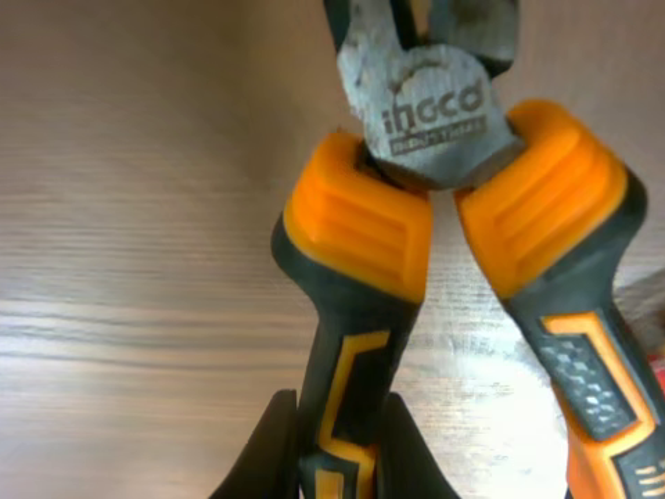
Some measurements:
farther target (point (516, 311), point (75, 293))	Point (75, 293).
point (256, 441) range from camera	0.07 m.
sensor-to-point (132, 358) distance	0.18 m.
point (657, 467) depth	0.07 m.
nearer of point (85, 427) and point (180, 103)	Point (180, 103).
